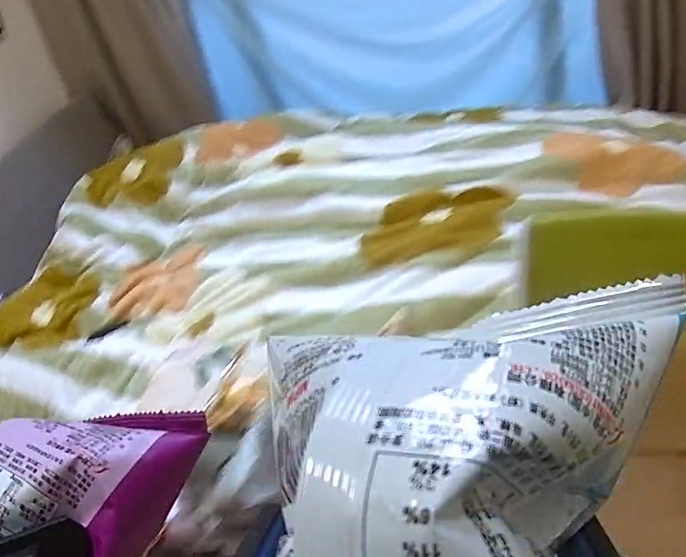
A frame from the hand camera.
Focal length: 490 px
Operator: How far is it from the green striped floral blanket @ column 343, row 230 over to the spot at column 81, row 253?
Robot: 641 millimetres
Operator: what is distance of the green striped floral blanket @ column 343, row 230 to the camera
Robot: 919 millimetres
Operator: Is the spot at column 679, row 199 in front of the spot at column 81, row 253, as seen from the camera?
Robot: Yep
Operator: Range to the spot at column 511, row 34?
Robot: 1237 millimetres
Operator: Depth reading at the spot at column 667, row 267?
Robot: 312 millimetres
